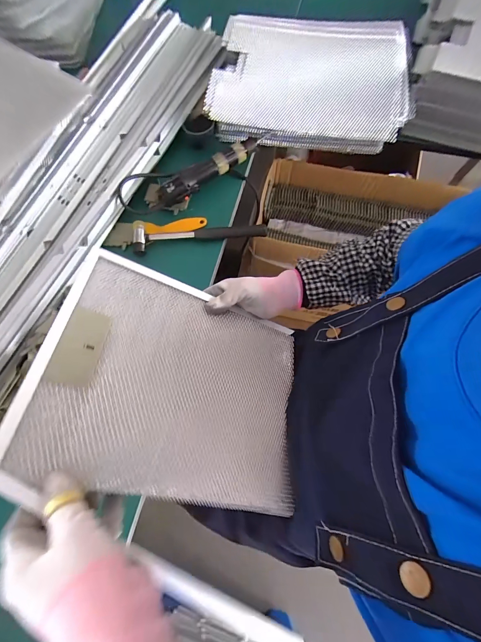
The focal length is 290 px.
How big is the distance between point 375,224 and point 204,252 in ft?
1.57

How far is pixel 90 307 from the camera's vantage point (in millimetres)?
329

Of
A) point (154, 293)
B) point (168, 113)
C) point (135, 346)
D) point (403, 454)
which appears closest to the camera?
point (403, 454)

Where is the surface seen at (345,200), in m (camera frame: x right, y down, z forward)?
(0.270, -0.312, 0.760)

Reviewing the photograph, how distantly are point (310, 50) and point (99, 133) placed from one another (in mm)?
413

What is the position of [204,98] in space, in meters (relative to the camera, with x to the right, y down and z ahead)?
(-0.073, -0.430, 0.557)

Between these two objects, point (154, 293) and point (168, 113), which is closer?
point (154, 293)

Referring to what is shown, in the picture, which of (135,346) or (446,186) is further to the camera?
(446,186)

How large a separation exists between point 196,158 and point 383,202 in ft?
1.55

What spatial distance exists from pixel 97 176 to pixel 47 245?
0.524ft

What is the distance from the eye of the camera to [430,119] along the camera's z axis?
524mm

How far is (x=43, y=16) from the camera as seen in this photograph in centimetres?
55.2

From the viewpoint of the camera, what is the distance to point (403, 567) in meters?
0.17

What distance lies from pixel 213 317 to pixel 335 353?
0.19 m

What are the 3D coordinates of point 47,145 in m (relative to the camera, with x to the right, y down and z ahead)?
(-0.307, -0.277, 0.447)

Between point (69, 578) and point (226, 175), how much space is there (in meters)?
0.59

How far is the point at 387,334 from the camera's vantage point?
261 millimetres

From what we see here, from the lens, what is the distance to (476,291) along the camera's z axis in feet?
0.67

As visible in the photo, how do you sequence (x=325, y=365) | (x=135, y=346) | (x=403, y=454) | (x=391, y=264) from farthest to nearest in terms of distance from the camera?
1. (x=391, y=264)
2. (x=135, y=346)
3. (x=325, y=365)
4. (x=403, y=454)

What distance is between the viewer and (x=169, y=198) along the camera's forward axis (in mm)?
529

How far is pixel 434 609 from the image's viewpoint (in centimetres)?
15.6

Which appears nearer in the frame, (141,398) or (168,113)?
(141,398)

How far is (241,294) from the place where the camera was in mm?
428
